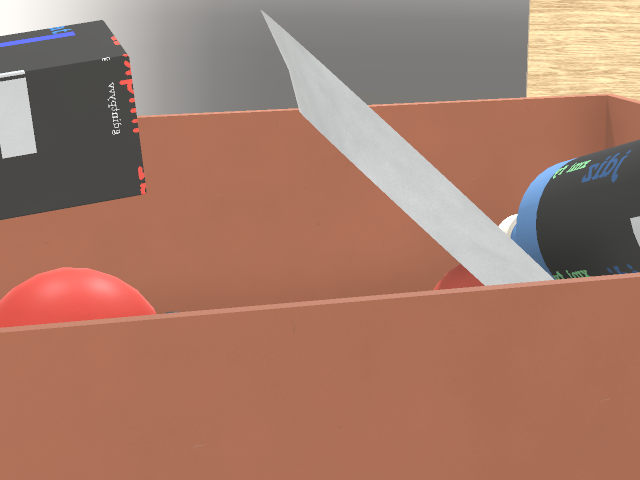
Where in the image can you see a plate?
(403, 171)

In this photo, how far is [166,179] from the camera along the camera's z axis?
3.407 ft

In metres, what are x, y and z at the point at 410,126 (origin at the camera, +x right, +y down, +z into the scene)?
(0.049, -0.061, 1.086)

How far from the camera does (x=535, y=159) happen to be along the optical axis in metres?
1.120

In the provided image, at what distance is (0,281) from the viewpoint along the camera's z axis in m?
1.015

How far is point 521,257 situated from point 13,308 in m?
0.197

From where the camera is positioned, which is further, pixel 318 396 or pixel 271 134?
pixel 271 134

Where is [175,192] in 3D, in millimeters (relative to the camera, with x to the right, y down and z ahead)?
(-75, -25, 1042)

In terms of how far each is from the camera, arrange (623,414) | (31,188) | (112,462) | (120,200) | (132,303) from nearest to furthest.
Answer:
1. (112,462)
2. (623,414)
3. (132,303)
4. (31,188)
5. (120,200)

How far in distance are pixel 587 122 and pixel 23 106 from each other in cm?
37.2

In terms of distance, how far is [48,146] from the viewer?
0.892m

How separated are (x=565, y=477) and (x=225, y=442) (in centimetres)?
12.8

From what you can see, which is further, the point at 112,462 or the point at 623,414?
the point at 623,414

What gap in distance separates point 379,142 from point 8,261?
29.4 cm

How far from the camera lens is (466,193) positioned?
1.108m

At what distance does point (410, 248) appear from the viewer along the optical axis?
1.101 meters

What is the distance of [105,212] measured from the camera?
40.53 inches

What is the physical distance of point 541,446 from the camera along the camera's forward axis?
690 millimetres
